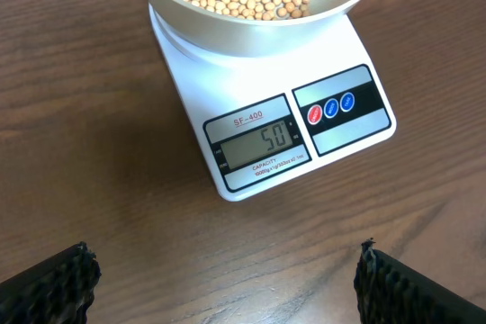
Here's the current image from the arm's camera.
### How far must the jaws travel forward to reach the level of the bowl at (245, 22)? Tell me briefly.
About 8.2cm, forward only.

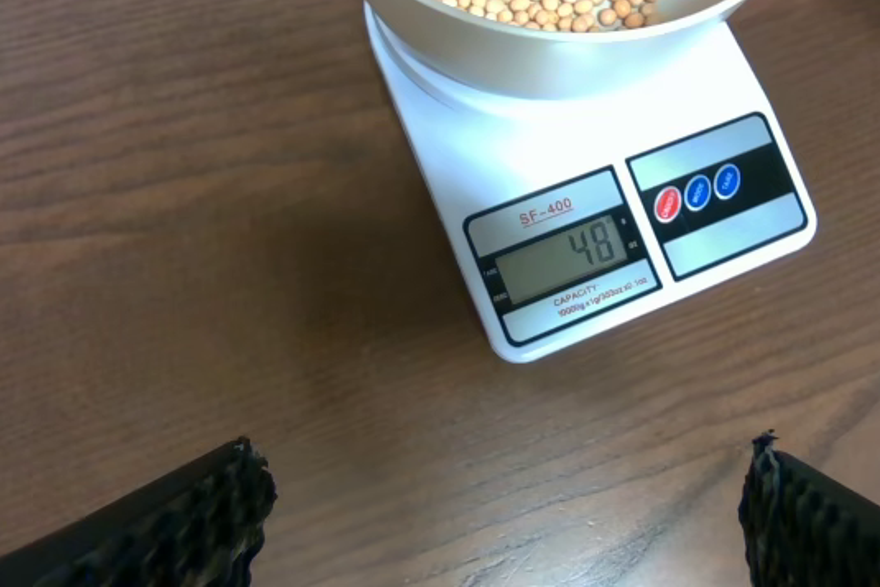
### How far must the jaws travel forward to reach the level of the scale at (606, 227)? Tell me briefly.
About 13.7cm, forward only.

